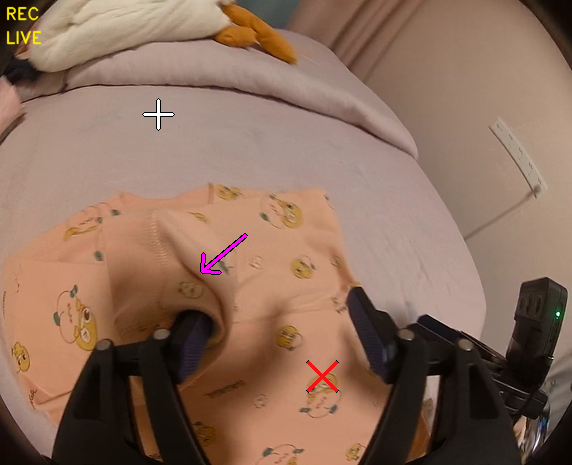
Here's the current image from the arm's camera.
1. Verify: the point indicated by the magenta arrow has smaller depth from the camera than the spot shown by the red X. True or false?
True
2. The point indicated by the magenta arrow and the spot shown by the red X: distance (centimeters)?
15.2 cm
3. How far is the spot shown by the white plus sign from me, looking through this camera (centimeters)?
25.6 cm
